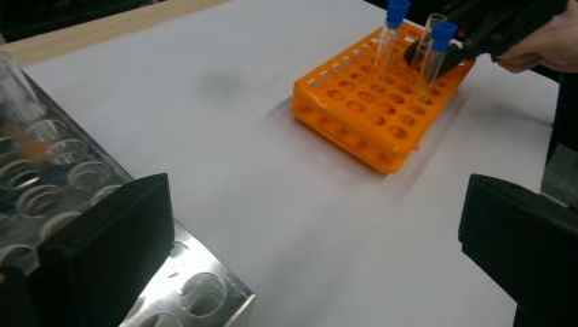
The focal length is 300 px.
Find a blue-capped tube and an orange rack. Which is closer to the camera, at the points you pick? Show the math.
Blue-capped tube: at (445, 29), depth ≈ 22.6 cm
Orange rack: at (349, 102), depth ≈ 27.9 cm
Depths: 22.6 < 27.9
Answer: blue-capped tube
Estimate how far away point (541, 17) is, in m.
0.251
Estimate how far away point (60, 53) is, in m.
0.374
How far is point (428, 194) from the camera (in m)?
0.282
